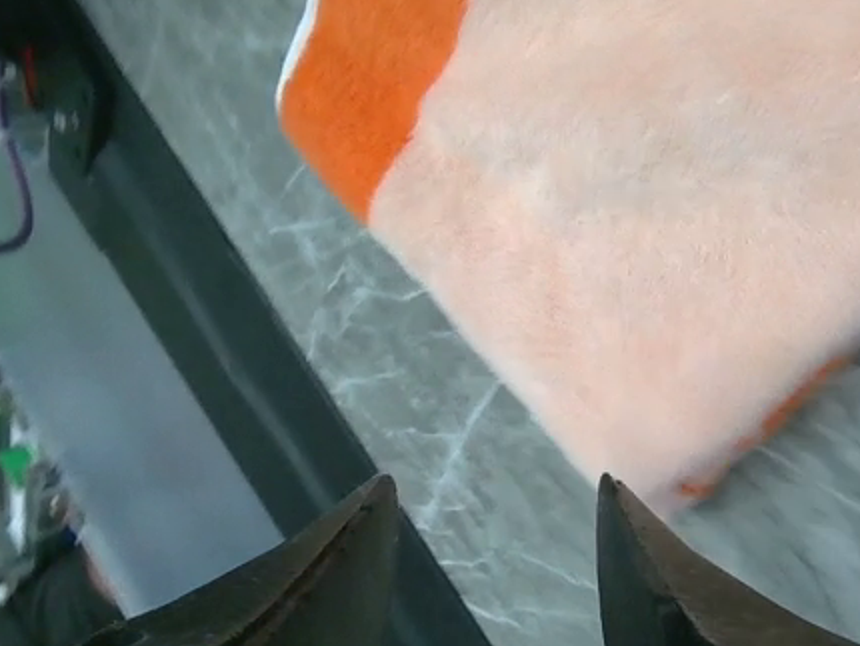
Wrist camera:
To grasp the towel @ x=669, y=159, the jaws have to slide right.
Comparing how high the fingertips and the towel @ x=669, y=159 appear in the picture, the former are lower.
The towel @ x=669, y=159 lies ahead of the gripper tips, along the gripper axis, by 70 mm.
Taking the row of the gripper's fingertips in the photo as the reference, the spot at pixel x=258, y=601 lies below it.
